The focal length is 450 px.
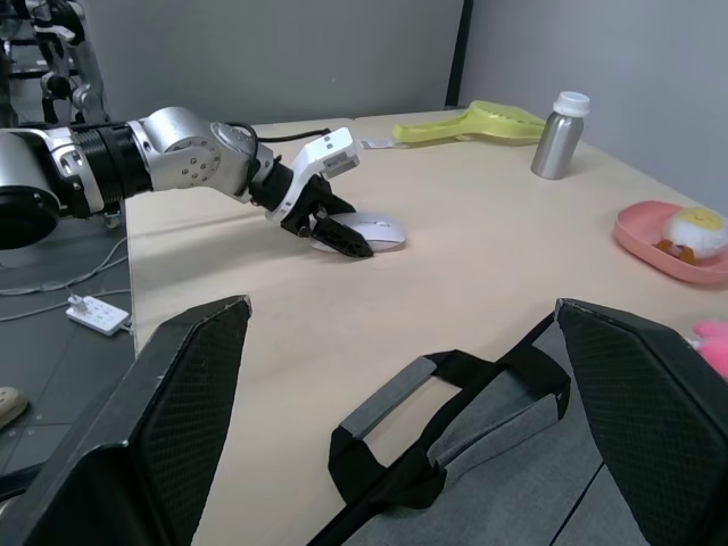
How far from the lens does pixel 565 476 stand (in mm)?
255

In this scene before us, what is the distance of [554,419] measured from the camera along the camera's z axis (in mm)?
285

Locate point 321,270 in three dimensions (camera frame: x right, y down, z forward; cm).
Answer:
(-4.0, -0.4, 43.4)

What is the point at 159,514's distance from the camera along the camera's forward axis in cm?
6.1

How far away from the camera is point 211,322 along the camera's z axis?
8.1 cm

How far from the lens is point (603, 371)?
0.084 m

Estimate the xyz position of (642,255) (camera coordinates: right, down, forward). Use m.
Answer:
(0.311, -0.022, 0.491)

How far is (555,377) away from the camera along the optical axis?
31.0 cm

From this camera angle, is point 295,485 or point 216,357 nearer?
point 216,357

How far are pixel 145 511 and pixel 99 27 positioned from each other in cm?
75.4

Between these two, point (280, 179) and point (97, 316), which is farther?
point (97, 316)

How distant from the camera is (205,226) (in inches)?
18.61

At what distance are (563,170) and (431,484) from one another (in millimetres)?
573

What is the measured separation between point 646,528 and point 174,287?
384 millimetres

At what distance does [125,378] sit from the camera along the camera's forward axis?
6.5cm

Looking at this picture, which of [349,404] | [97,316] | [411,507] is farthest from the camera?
[97,316]

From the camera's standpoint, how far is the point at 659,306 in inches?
17.10

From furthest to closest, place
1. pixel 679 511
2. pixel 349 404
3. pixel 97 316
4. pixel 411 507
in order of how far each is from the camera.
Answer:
pixel 97 316, pixel 349 404, pixel 411 507, pixel 679 511

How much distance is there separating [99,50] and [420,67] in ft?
1.752

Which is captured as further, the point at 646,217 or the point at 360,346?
the point at 646,217

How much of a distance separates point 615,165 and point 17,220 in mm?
785

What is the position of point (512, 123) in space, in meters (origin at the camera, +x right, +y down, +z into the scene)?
(0.246, -0.248, 0.727)

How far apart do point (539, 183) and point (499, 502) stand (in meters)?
0.513
